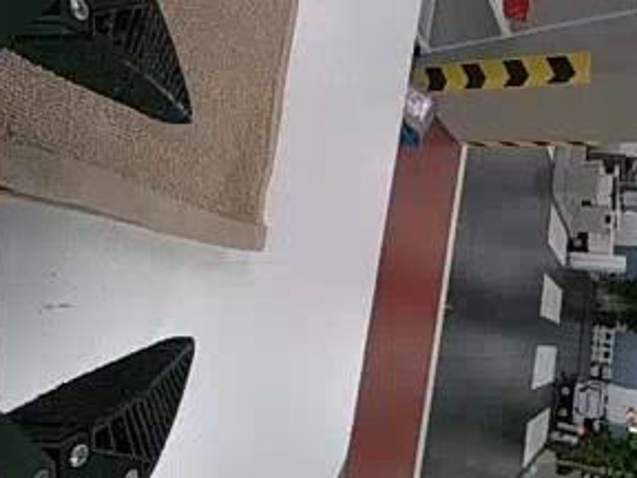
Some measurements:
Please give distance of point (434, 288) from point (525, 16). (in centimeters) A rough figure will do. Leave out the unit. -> 155
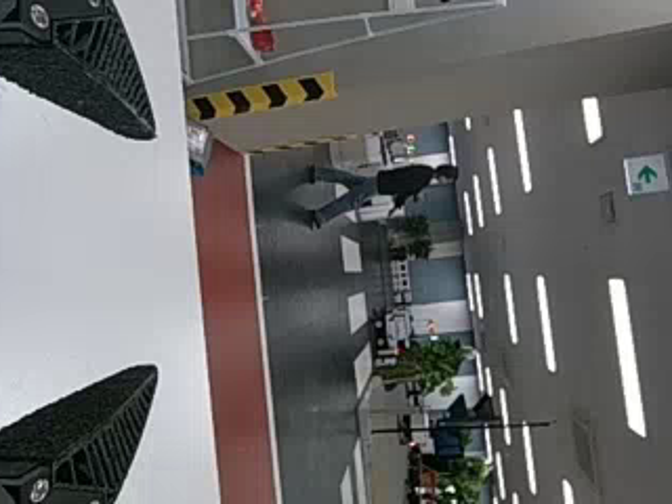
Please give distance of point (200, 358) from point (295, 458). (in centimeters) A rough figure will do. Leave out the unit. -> 333
